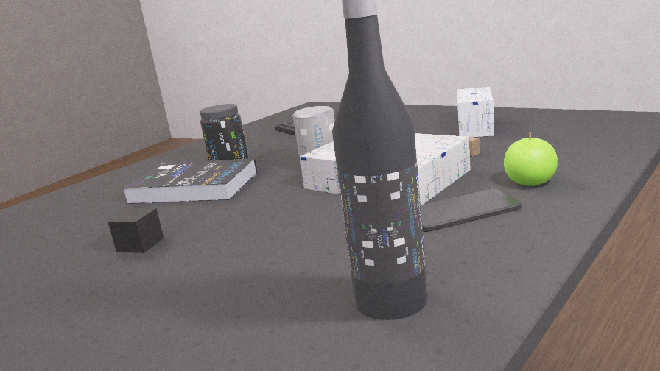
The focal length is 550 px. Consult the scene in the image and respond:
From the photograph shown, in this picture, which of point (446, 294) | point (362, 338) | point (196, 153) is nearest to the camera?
point (362, 338)

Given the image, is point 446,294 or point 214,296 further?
point 214,296

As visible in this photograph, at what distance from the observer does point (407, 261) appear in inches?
20.43

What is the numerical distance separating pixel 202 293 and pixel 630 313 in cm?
162.7

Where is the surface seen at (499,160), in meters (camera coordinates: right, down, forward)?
(0.289, -0.043, 0.938)

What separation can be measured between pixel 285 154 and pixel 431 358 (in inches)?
28.47

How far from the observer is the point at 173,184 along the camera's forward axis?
3.106 feet

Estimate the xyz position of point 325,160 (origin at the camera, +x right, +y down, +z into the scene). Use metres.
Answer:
(-0.008, -0.039, 0.874)

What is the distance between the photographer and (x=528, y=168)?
0.776 meters

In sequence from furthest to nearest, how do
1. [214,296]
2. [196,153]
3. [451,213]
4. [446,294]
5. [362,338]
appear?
[196,153]
[451,213]
[214,296]
[446,294]
[362,338]

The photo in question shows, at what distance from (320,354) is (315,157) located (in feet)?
1.445

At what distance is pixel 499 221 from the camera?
0.712 m

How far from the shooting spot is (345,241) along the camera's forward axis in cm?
71.4

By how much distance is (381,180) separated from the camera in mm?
487

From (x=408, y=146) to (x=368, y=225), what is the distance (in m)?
0.081

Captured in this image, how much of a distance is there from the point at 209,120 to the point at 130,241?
0.360m

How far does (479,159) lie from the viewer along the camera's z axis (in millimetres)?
954

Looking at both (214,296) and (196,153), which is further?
(196,153)

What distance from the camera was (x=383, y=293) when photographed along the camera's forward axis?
1.727ft

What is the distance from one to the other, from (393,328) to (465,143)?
442 millimetres

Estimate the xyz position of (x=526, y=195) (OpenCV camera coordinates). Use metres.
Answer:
(0.279, 0.014, 0.780)

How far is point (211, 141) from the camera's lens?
106.8 centimetres
